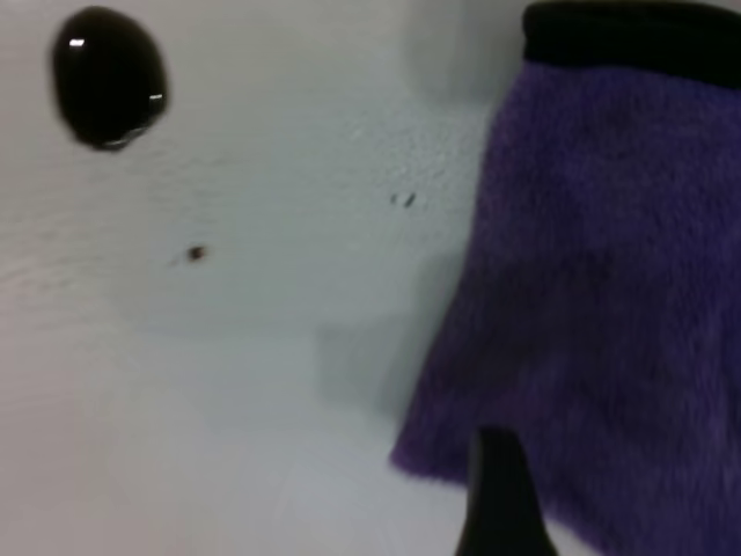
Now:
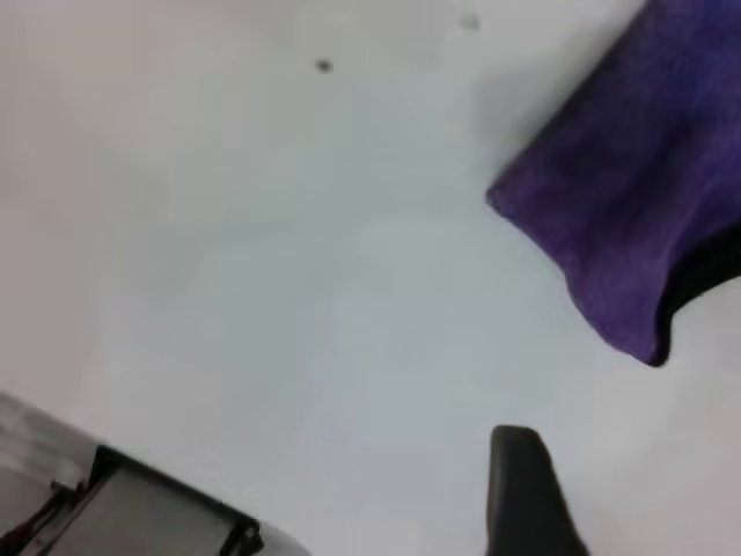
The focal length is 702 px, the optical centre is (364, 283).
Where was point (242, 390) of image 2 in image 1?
out of view
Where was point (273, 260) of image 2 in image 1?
[109, 517]
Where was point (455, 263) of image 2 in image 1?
[383, 515]
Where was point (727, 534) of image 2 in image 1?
out of view
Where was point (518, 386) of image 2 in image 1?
out of view
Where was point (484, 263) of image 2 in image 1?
[425, 515]
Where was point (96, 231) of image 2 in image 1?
out of view
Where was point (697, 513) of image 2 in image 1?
out of view
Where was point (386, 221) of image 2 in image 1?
[282, 457]
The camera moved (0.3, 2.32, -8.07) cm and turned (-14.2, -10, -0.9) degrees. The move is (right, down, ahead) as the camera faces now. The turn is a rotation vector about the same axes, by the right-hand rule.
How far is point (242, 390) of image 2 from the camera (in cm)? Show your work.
Same point in image 1: out of view, so can't triangulate
Depth: about 34.5 cm
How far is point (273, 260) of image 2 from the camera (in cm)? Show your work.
Same point in image 1: (109, 517)
Lens distortion: small
With the camera's turn undone = (109, 517) rotated by (14.2, 10, 0.9) degrees = (248, 326)
Parallax in y = 326 - 260 = 66 px
Pixels from centre = 326 - 283 = 43 px
Depth = (focal length * move down - pixels from centre * move ahead) / parallax = (702 * 2.32 - 43 * (-8.07)) / 66 = (1628.64 - (-347.01)) / 66 = 1975.65 / 66 = 29.9 cm
